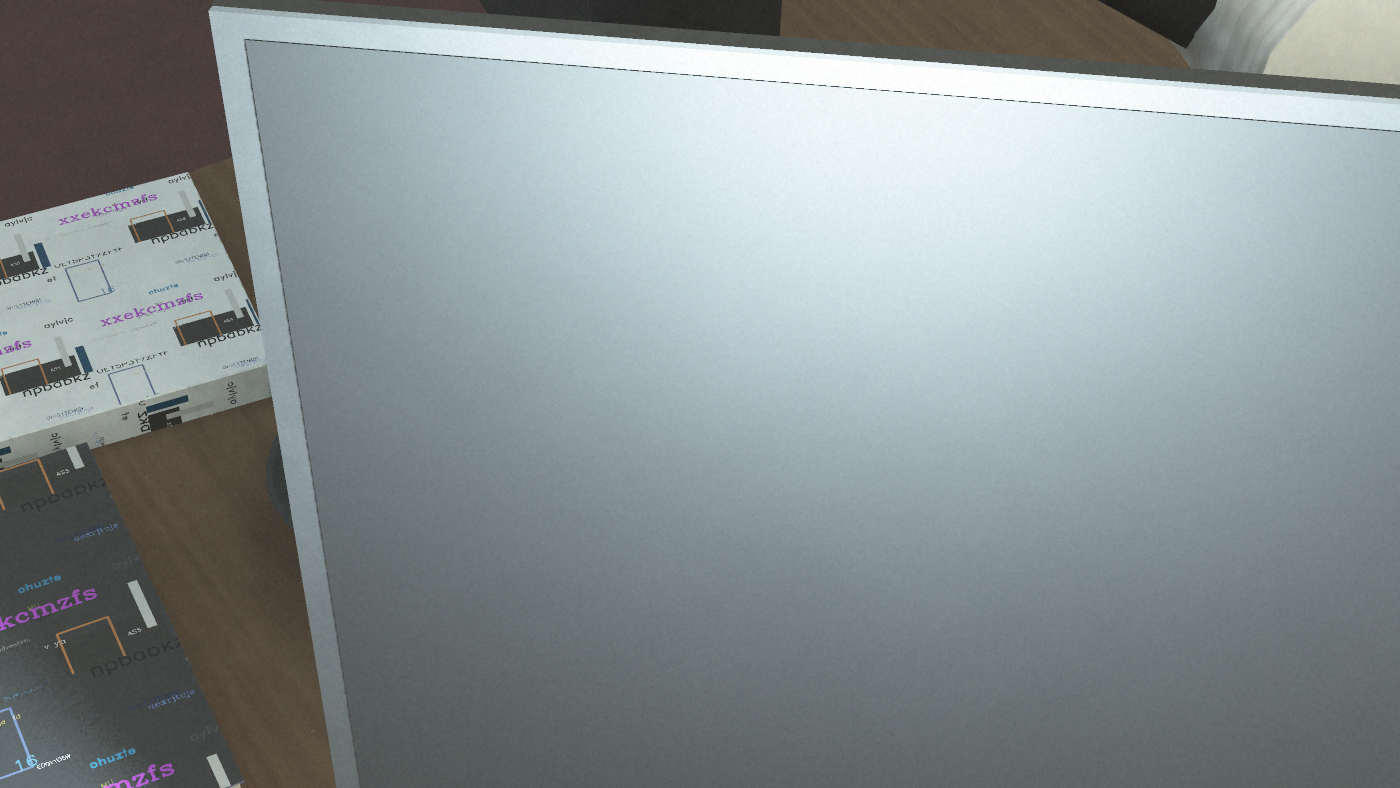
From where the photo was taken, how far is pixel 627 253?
73.0 centimetres

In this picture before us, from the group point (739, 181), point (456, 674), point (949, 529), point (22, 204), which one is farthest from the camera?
point (22, 204)

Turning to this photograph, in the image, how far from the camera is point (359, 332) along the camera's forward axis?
0.765m

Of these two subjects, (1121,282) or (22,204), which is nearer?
(1121,282)

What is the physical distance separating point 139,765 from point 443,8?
5.196 ft

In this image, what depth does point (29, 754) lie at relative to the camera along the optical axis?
110.1cm

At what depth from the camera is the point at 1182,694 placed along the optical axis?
32.16 inches

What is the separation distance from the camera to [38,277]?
4.391ft

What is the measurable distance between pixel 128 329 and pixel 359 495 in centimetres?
53.2

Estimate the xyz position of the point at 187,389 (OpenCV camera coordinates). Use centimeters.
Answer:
(-24.5, -0.2, 127.9)

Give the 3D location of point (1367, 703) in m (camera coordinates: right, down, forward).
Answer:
(0.201, 0.093, 0.807)

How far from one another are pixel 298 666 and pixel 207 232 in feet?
0.933

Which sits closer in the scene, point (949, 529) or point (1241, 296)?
point (1241, 296)

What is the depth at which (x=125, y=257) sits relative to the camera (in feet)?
4.426

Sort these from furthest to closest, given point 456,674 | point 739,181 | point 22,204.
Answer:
point 22,204 → point 456,674 → point 739,181

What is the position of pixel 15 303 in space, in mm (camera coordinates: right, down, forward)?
(-339, -45, 1324)

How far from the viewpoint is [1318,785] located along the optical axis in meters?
0.836

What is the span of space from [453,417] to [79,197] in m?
1.680

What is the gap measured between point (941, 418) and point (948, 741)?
14.0 centimetres

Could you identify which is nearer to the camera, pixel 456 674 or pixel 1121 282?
pixel 1121 282

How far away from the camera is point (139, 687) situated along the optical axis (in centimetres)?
112.7

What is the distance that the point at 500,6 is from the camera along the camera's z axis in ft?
4.442

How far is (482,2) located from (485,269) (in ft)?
2.109
